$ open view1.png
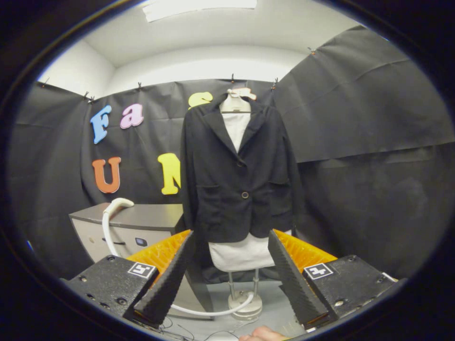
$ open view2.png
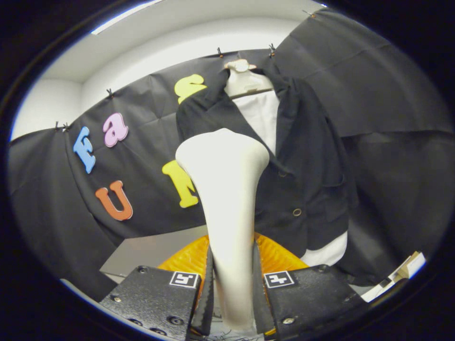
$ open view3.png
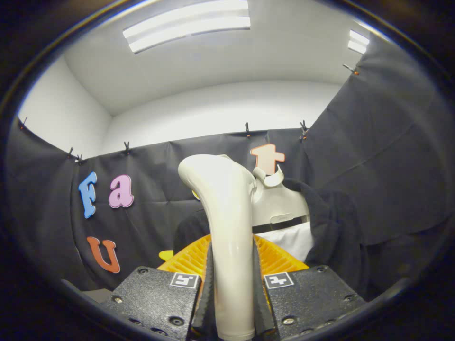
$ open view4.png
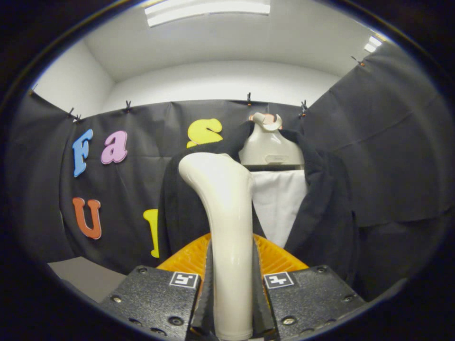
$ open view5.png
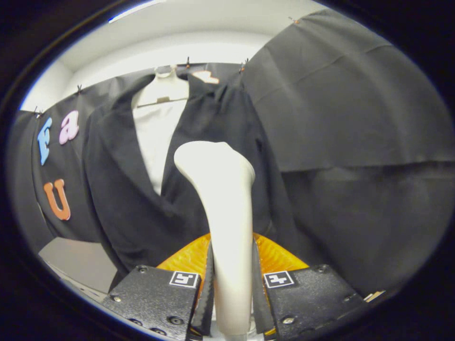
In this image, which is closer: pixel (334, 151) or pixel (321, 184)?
pixel (334, 151)
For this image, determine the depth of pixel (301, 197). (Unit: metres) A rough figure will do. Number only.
0.54
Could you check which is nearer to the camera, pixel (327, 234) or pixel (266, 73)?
pixel (327, 234)
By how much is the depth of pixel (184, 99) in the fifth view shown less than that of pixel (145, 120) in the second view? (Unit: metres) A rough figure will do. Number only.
0.47
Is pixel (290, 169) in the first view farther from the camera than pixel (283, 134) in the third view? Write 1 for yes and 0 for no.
0
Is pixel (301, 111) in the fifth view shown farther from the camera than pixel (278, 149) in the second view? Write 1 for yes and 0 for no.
1
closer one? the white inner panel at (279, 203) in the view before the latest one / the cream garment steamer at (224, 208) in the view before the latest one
cream garment steamer
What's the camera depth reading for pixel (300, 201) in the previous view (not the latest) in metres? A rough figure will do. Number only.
0.23
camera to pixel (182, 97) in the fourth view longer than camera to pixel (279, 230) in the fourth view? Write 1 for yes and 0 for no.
1
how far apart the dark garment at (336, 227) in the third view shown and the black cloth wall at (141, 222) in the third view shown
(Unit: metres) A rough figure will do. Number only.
0.82
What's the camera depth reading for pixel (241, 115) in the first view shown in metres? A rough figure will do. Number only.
0.59
